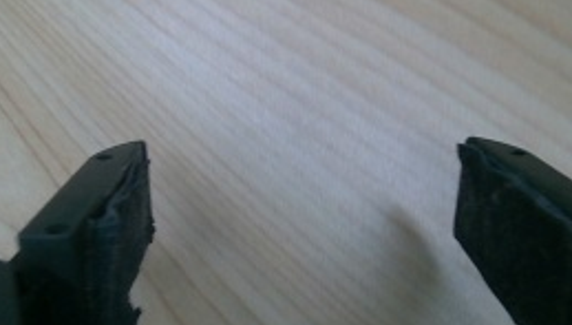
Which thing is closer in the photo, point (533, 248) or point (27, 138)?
point (533, 248)

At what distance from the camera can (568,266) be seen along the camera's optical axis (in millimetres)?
69

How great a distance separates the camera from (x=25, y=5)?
0.129 meters

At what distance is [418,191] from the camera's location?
12.1 cm

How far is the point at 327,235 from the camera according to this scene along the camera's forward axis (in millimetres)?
115

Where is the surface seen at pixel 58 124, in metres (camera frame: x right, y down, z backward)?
(-0.058, -0.010, -0.118)

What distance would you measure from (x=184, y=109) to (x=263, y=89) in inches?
0.85

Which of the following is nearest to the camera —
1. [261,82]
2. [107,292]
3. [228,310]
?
[107,292]

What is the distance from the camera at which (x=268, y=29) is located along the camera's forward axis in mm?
134

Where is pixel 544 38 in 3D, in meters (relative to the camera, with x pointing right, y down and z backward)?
(0.076, -0.036, -0.142)

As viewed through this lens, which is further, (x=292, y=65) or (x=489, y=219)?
(x=292, y=65)

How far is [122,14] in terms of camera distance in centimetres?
13.1

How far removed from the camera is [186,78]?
0.413 ft

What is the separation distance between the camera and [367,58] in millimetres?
134

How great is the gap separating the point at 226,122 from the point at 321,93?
0.027 metres

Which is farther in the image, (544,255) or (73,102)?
(73,102)

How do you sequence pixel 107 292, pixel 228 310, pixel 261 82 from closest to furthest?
pixel 107 292, pixel 228 310, pixel 261 82

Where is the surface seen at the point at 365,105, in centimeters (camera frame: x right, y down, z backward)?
(2.1, -1.5, -12.8)

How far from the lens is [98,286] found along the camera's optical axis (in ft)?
0.222

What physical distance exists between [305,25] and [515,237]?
0.082 m

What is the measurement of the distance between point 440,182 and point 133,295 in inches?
3.09

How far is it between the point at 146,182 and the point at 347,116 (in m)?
0.059

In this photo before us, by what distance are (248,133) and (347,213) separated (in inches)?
1.25
